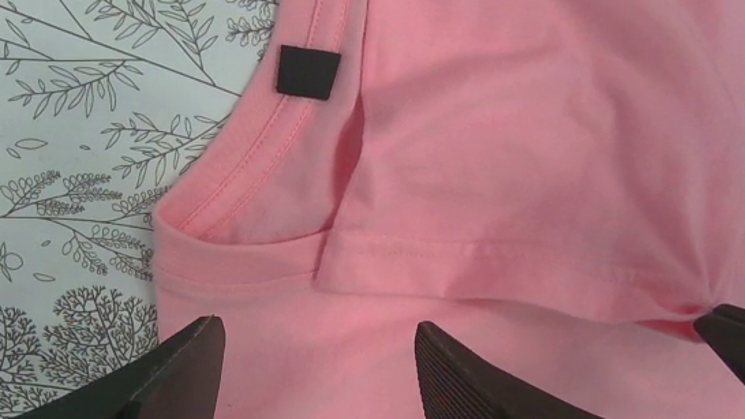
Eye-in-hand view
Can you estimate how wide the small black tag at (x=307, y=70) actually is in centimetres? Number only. 1.9
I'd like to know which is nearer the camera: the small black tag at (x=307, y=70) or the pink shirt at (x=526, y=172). small black tag
